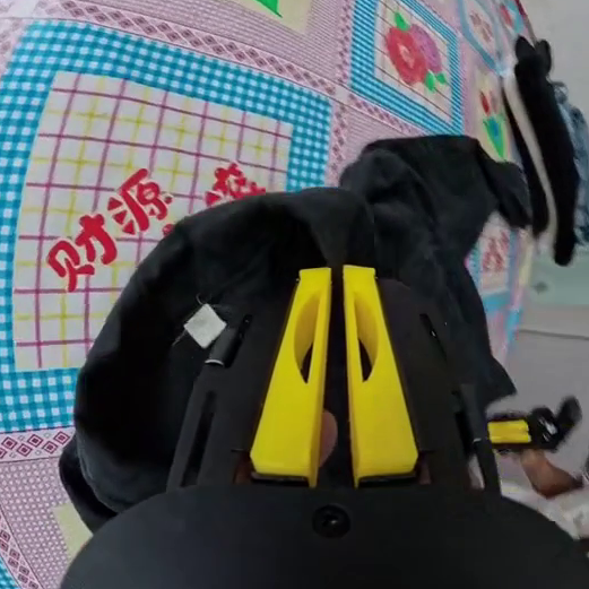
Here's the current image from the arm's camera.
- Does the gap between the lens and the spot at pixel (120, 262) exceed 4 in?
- yep
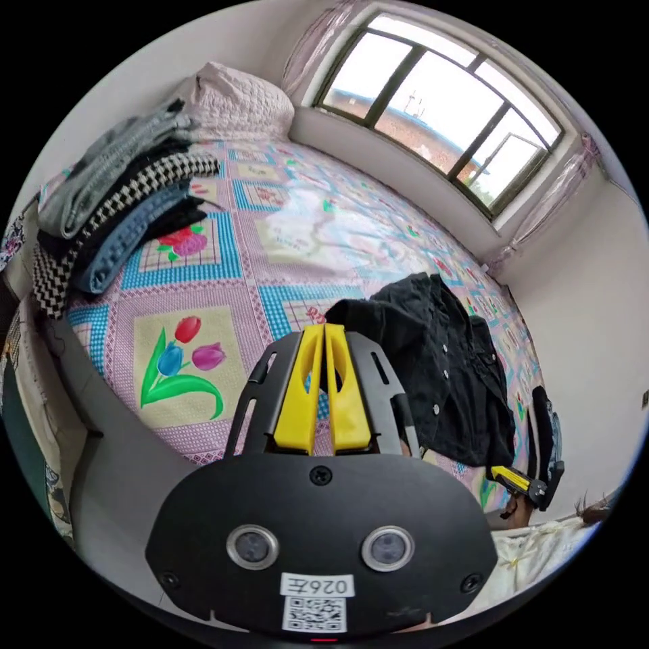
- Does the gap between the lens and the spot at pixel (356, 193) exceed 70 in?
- nope
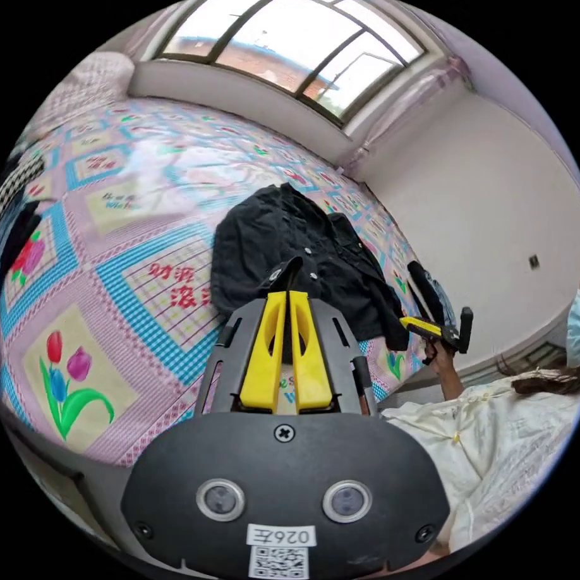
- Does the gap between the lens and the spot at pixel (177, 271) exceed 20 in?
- nope
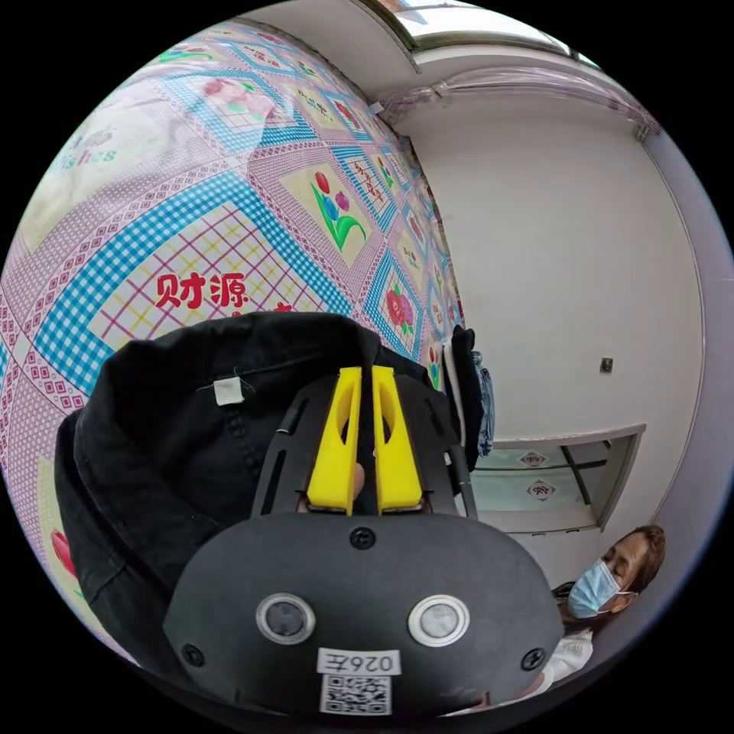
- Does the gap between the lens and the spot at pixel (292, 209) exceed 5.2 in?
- yep
